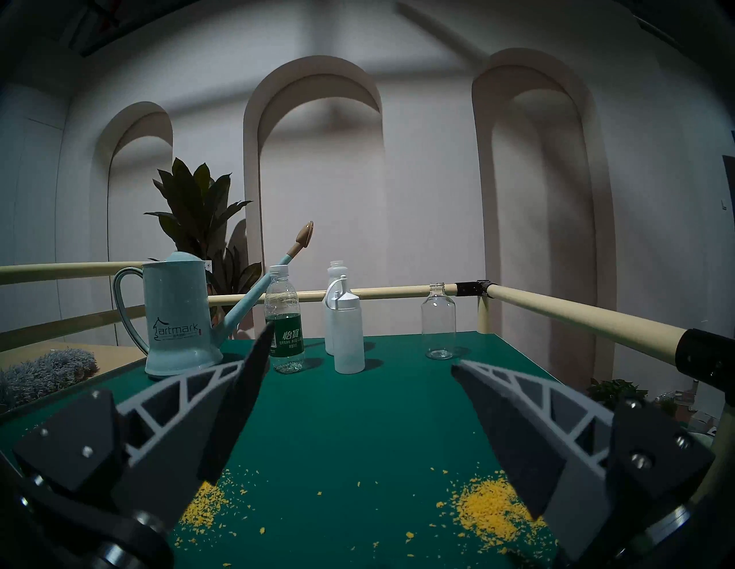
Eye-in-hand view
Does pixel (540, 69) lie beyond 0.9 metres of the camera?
Yes

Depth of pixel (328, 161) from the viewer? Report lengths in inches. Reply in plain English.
The range from the camera to pixel (328, 161) is 66.0 inches.

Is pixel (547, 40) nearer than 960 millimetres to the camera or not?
No

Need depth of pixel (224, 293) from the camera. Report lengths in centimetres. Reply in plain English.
Relative to the camera, pixel (224, 293) sits at a depth of 148.0 centimetres.

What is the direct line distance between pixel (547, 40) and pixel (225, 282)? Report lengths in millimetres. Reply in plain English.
From pixel (547, 40) to pixel (225, 282) it is 2402 millimetres.

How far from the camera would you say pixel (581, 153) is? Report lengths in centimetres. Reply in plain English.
Pixel (581, 153) is at a depth of 153.7 centimetres.

